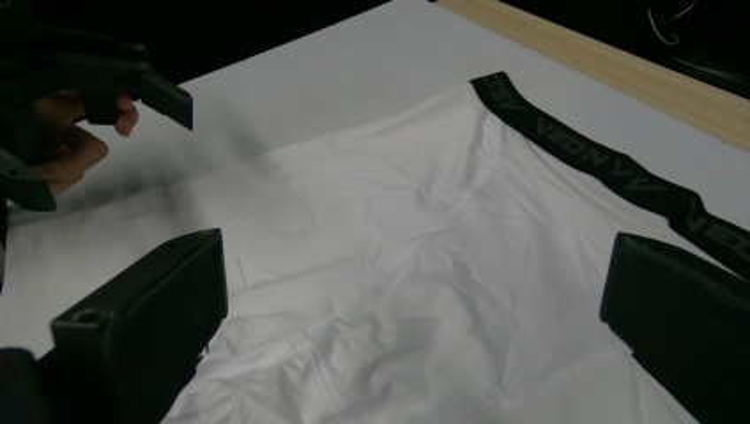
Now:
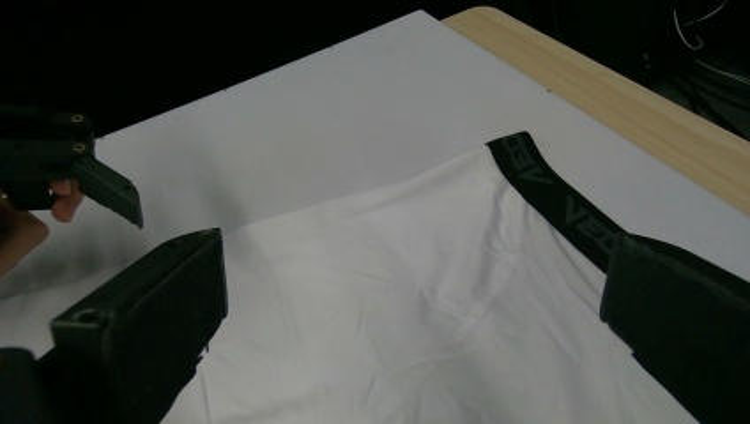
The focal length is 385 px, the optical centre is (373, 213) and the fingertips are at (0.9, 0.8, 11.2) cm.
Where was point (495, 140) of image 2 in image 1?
[477, 78]
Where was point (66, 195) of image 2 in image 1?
[128, 111]
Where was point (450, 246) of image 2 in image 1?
[440, 156]
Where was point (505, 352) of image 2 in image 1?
[487, 223]
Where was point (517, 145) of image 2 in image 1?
[495, 82]
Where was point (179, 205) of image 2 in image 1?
[208, 145]
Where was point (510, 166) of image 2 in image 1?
[489, 98]
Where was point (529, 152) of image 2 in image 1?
[506, 87]
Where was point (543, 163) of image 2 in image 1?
[518, 95]
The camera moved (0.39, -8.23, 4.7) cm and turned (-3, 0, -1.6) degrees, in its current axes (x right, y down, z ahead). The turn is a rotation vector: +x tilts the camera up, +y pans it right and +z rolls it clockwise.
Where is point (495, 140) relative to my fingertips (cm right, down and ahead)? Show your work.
In image 1: (477, 78)
Lens distortion: small
With the camera's turn undone = (477, 78) rotated by (3, 0, 1.6) degrees = (483, 58)
Parallax in y = 58 - 140 = -82 px
Pixels from centre = 58 - 213 = -155 px
Depth = (focal length * move down - pixels from centre * move ahead) / parallax = (385 * (-8.23) - (-155) * 4.7) / (-82) = (-3168.55 - (-728.5)) / (-82) = -2440.05 / (-82) = 29.8 cm
Right of the camera = (x - centre x) * depth / focal length = (495 - 373) * 29.8 / 385 = 9.4 cm
Down from the camera = (y - centre y) * depth / focal length = (140 - 213) * 29.8 / 385 = -5.7 cm
Offset = (right, down, depth) - fingertips = (9.4, -5.7, 29.8) - (0.9, 0.8, 11.2) = (8.5, -6.5, 18.6) cm
Is that point where the fingertips would close? no
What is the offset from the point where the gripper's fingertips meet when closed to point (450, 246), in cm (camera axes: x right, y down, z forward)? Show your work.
In image 1: (440, 156)
Lens distortion: small
With the camera's turn undone = (440, 156) rotated by (3, 0, 1.6) degrees = (442, 137)
Parallax in y = 137 - 246 = -109 px
Pixels from centre = 137 - 213 = -76 px
Depth = (focal length * move down - pixels from centre * move ahead) / parallax = (385 * (-8.23) - (-76) * 4.7) / (-109) = (-3168.55 - (-357.2)) / (-109) = -2811.35 / (-109) = 25.8 cm
Right of the camera = (x - centre x) * depth / focal length = (450 - 373) * 25.8 / 385 = 5.2 cm
Down from the camera = (y - centre y) * depth / focal length = (246 - 213) * 25.8 / 385 = 2.2 cm
Offset = (right, down, depth) - fingertips = (5.2, 2.2, 25.8) - (0.9, 0.8, 11.2) = (4.3, 1.4, 14.6) cm
Is that point where the fingertips would close? no
